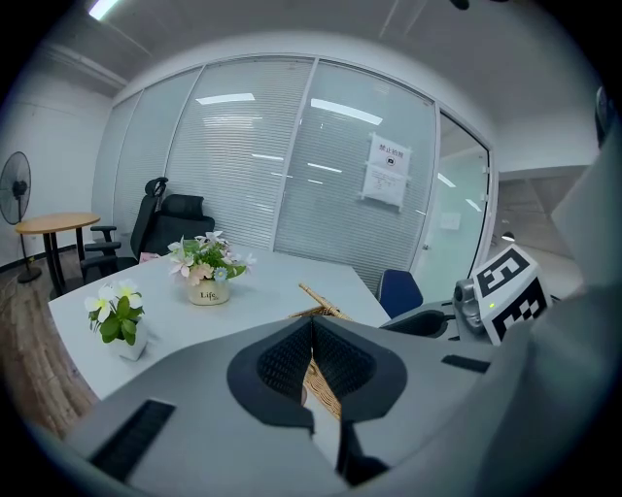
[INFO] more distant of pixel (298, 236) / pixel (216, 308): Pixel (298, 236)
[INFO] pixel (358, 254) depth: 103.4 centimeters
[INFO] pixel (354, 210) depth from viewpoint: 97.4 centimeters
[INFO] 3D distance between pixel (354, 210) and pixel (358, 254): 32.2 centimeters
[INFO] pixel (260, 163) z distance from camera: 89.3 centimeters
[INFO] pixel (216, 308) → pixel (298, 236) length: 71.8 centimeters
